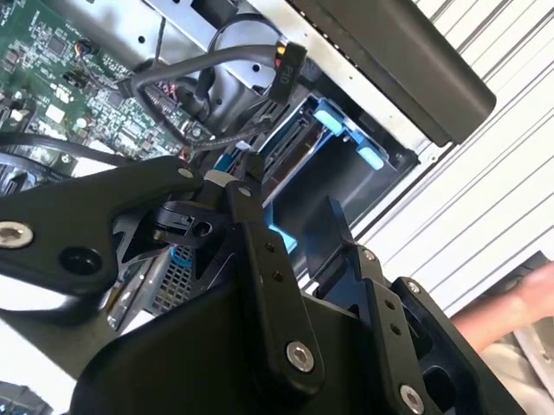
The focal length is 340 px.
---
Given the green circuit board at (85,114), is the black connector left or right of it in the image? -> Right.
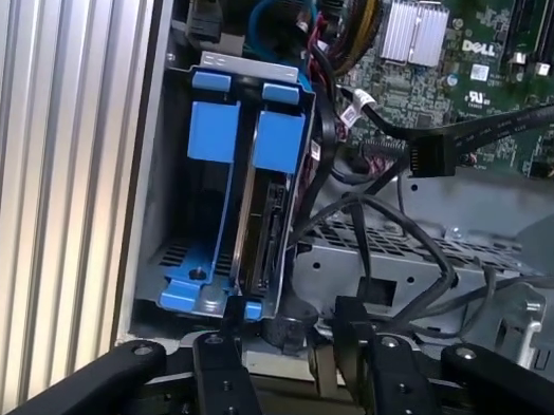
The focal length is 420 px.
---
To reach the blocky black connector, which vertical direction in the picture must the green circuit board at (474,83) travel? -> Down.
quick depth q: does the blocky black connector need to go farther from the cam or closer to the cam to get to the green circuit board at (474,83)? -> Farther.
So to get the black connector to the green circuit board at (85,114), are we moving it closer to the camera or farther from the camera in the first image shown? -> Farther.
